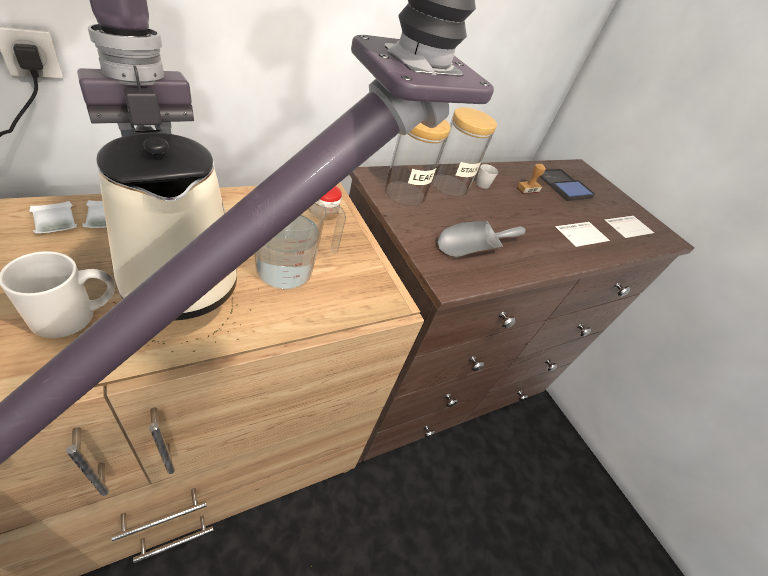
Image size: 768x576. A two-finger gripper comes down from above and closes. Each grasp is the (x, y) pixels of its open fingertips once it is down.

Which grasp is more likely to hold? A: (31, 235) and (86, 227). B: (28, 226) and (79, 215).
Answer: B

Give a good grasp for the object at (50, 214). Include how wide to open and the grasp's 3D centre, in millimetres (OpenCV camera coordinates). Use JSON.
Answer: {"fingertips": [[28, 224], [79, 215]], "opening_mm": 73, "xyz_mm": [-575, -119, 711]}

